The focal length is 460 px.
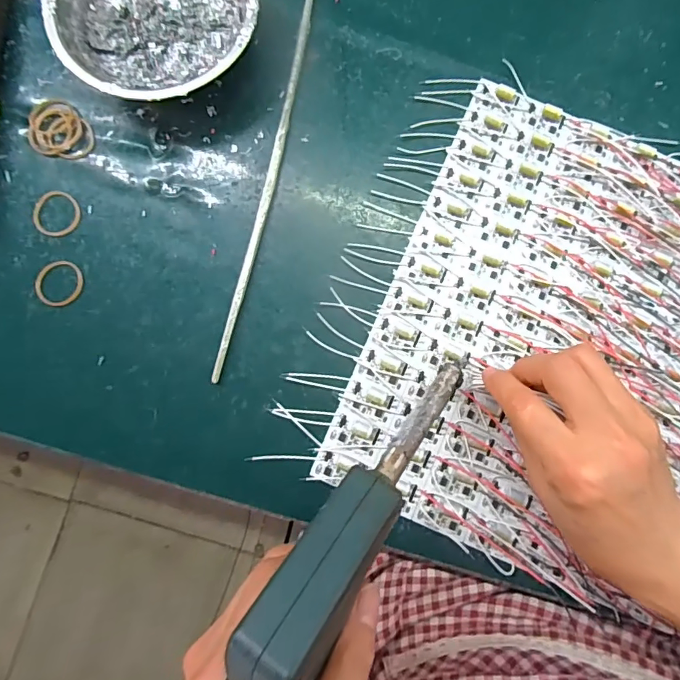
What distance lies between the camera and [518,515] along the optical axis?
289mm

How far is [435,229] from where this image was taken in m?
0.296

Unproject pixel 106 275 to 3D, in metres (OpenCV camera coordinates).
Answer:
(-0.150, -0.045, 0.319)

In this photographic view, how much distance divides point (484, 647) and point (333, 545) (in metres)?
0.206

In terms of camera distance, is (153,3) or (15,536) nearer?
(153,3)

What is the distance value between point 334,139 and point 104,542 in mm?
1078

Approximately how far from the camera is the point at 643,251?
0.280 m

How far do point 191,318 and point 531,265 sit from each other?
0.228 metres

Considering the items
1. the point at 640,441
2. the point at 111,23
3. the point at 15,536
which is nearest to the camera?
the point at 640,441

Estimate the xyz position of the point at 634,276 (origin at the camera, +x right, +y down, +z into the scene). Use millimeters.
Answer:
(197, -43, 282)

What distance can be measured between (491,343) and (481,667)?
0.207 meters

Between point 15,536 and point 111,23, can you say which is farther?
point 15,536

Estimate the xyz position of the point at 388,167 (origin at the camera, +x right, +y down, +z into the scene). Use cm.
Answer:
(3.4, -11.9, 30.0)

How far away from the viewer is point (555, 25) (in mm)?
290

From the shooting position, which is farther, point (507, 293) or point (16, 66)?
point (16, 66)

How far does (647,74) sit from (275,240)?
11.39 inches

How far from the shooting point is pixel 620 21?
285 mm

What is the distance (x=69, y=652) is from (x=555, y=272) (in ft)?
4.151

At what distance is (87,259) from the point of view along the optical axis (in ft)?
1.052

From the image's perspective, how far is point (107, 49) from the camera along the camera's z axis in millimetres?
308

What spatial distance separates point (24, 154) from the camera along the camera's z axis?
32.3cm

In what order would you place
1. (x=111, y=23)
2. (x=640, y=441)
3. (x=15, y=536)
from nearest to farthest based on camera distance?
(x=640, y=441) → (x=111, y=23) → (x=15, y=536)

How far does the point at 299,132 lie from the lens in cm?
30.6
